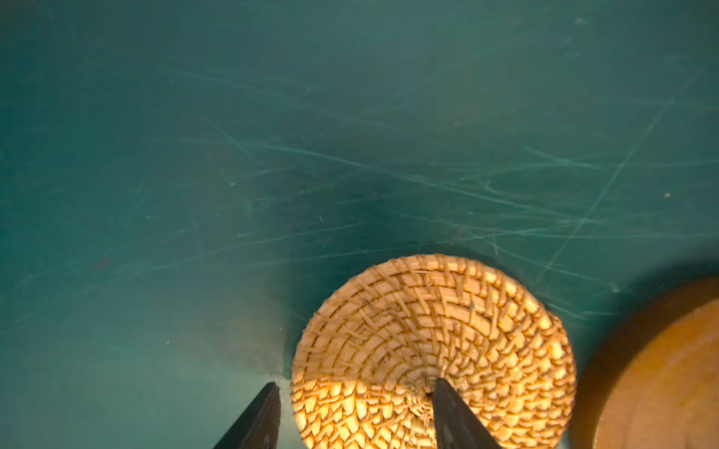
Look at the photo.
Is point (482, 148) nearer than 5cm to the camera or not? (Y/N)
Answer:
N.
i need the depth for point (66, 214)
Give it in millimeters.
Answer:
98
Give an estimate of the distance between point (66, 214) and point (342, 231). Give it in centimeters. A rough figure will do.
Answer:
11
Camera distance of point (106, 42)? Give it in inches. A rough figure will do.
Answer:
3
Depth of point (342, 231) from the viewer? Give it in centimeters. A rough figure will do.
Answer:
9
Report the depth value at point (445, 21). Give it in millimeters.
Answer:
78
